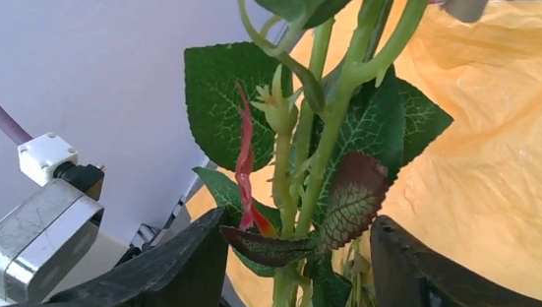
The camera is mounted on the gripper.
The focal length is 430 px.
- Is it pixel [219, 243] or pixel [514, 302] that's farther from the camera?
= pixel [219, 243]
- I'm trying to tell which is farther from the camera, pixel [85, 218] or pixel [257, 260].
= pixel [85, 218]
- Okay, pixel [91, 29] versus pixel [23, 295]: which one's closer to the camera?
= pixel [23, 295]
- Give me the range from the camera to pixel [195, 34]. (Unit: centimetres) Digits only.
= 77.7
